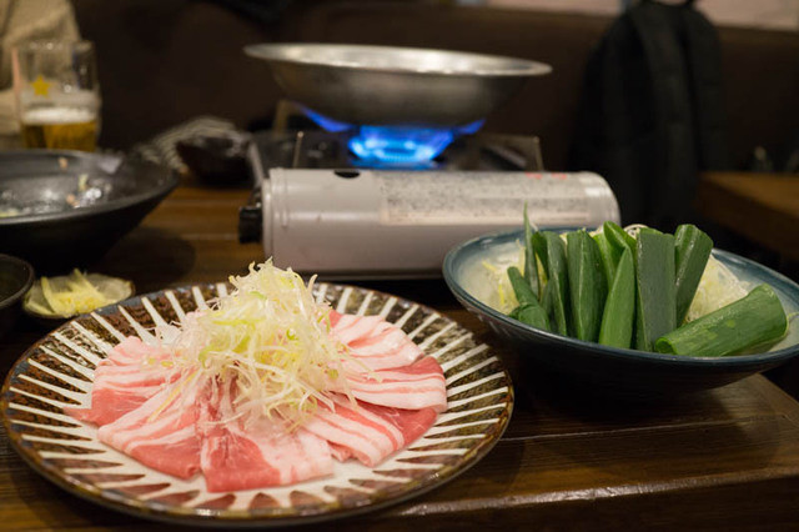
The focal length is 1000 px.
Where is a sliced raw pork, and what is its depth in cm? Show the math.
Position in the image: (257, 451)
Edges: (202, 442), (332, 463)
Size in pixels = sqrt((332 - 202)**2 + (463 - 442)**2) = 132 px
Physical size ~ 7.3 cm
Distance = focal length * physical size / size in pixels = 1000 * 7.3 / 132 = 55.3 cm
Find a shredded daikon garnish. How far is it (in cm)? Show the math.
Position in the image: (266, 345)
Edges: (191, 312), (353, 400)
Size in pixels = sqrt((353 - 191)**2 + (400 - 312)**2) = 184 px
Physical size ~ 11.1 cm
Distance = focal length * physical size / size in pixels = 1000 * 11.1 / 184 = 60.3 cm
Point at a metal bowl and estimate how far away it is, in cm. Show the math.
Position in the image: (395, 81)
Edges: (245, 51), (549, 71)
Size in pixels = sqrt((549 - 245)**2 + (71 - 51)**2) = 305 px
Physical size ~ 26.2 cm
Distance = focal length * physical size / size in pixels = 1000 * 26.2 / 305 = 85.9 cm
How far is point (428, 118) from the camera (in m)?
0.870
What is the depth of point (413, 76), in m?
0.821
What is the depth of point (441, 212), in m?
0.819
